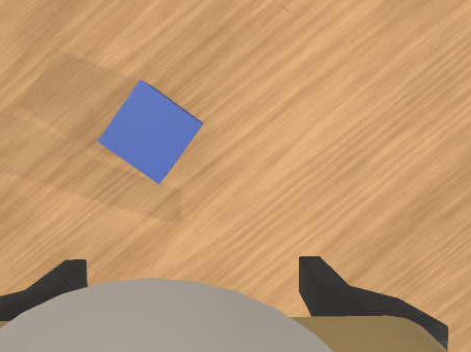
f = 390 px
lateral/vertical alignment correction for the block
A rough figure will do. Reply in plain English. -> Jog 2 centimeters left and 6 centimeters up.
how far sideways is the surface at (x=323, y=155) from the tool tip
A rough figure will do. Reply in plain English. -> About 6 centimeters right.
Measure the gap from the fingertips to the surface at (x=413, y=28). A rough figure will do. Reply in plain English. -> Close to 16 centimeters.
